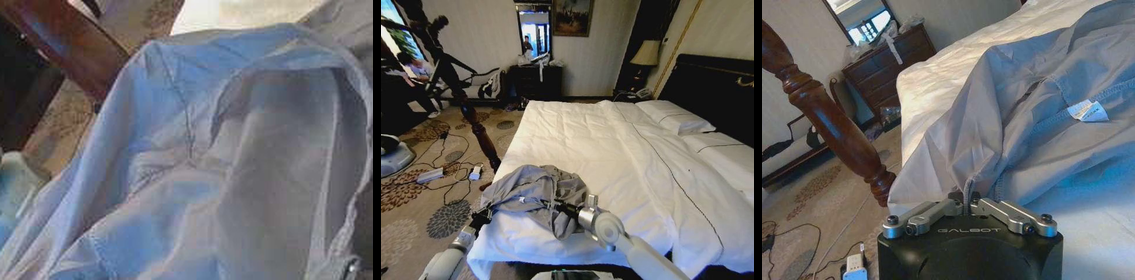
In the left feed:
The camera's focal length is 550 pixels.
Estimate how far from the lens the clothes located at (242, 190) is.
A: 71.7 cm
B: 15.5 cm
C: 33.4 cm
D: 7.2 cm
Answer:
C: 33.4 cm
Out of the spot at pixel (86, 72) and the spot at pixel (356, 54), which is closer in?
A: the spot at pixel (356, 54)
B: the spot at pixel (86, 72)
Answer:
A: the spot at pixel (356, 54)
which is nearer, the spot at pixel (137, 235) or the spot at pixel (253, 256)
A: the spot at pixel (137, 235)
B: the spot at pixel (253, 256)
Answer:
B: the spot at pixel (253, 256)
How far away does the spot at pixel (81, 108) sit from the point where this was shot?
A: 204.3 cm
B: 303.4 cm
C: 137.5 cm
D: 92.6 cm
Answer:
B: 303.4 cm
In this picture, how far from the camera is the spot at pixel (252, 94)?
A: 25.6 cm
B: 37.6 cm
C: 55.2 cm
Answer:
B: 37.6 cm
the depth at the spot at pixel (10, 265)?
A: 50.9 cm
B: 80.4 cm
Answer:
A: 50.9 cm
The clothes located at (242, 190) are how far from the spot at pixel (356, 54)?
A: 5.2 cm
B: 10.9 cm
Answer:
B: 10.9 cm
